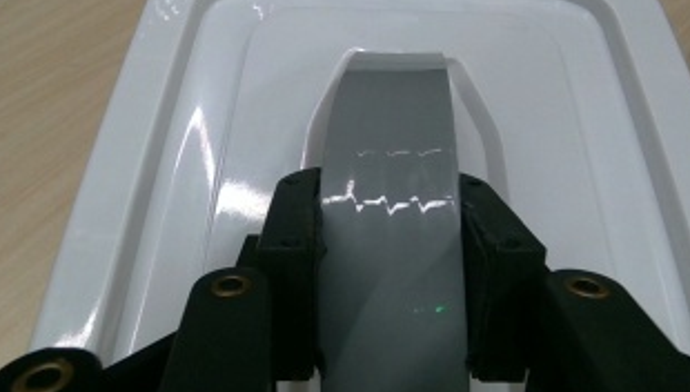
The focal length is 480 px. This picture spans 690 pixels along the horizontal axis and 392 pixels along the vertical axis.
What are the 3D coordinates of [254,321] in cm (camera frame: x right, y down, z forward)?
(-1.2, 1.6, 6.3)

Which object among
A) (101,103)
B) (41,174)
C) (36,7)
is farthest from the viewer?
(36,7)

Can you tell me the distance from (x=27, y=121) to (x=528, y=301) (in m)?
0.325

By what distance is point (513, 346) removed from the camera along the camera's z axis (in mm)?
79

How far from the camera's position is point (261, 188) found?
0.505 feet

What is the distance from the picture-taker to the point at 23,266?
25.7 centimetres

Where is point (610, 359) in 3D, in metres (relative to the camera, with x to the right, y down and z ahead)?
(0.030, 0.019, 0.056)

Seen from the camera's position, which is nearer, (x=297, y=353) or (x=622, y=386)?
(x=622, y=386)

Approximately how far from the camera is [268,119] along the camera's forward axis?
0.166 metres

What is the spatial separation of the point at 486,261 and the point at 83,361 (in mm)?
58

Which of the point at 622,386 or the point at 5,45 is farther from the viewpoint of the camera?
the point at 5,45

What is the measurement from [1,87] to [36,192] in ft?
0.293

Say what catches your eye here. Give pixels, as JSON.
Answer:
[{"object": "lid", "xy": [582, 87]}]

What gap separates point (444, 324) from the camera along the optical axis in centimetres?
8.3

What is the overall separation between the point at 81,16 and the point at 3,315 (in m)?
0.211

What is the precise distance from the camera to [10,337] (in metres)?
0.240

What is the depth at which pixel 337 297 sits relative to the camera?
86mm

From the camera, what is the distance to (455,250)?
3.39 inches
